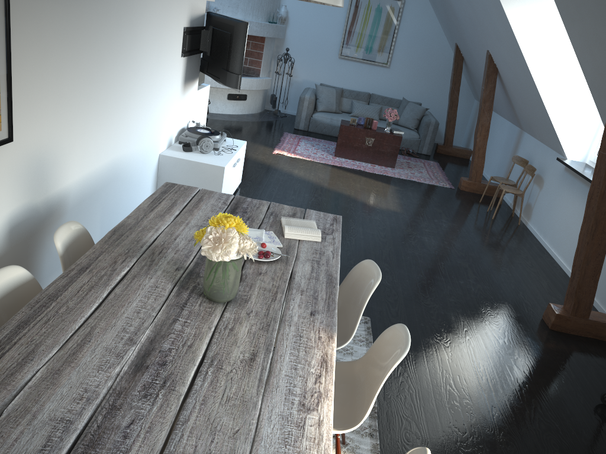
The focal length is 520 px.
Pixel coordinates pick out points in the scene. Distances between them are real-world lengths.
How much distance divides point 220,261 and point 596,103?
348cm

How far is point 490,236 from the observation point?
19.1 feet

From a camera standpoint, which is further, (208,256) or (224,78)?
(224,78)

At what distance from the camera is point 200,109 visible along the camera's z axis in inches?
234

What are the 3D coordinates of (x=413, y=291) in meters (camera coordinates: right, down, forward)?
(0.90, 0.52, 4.26)

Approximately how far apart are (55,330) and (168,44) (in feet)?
10.6

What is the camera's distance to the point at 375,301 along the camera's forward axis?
3.99 meters

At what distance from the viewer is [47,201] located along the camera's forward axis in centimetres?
291

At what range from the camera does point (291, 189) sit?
6.08 m

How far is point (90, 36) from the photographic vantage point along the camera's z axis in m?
3.03

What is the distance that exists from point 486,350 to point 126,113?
3.05 meters

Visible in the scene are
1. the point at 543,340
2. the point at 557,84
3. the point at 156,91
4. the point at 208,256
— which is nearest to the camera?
the point at 208,256

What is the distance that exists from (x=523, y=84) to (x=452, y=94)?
3210 mm

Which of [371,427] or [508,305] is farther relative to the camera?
[508,305]

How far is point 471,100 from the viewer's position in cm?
994

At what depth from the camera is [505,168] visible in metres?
7.54

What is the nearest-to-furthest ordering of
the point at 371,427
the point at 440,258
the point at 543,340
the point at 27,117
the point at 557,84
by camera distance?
the point at 27,117, the point at 371,427, the point at 543,340, the point at 440,258, the point at 557,84

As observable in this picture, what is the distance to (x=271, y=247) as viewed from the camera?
2.64 m

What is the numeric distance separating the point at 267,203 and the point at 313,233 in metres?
0.52

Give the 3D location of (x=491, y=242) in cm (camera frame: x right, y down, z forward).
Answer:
(203, 17, 564)

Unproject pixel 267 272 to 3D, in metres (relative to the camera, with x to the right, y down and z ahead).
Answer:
(-0.16, 0.21, 2.42)

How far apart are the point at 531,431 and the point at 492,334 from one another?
989 millimetres
